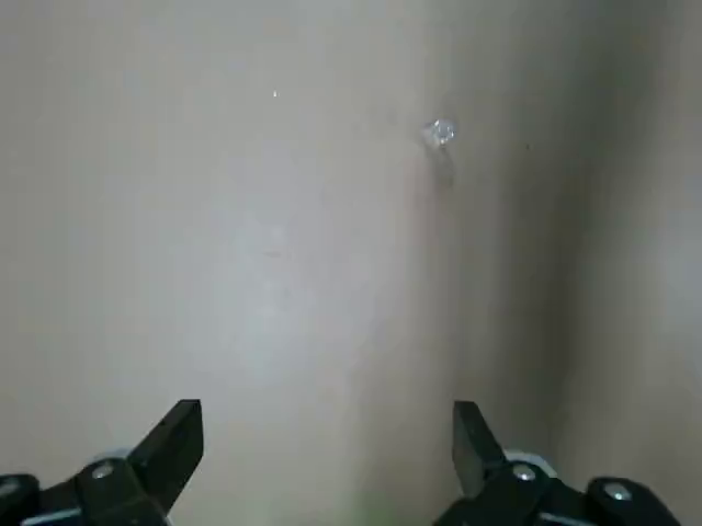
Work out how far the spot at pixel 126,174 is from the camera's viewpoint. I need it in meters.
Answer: Looks like 0.570 meters.
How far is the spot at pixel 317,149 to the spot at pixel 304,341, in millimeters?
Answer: Approximately 266 millimeters.
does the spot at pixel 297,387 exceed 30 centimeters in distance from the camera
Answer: Yep
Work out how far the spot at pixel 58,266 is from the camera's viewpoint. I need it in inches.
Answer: Estimated at 23.5 inches.
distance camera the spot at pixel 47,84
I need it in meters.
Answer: 0.551 meters from the camera.
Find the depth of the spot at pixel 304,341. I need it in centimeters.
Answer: Its depth is about 60.9 centimeters.
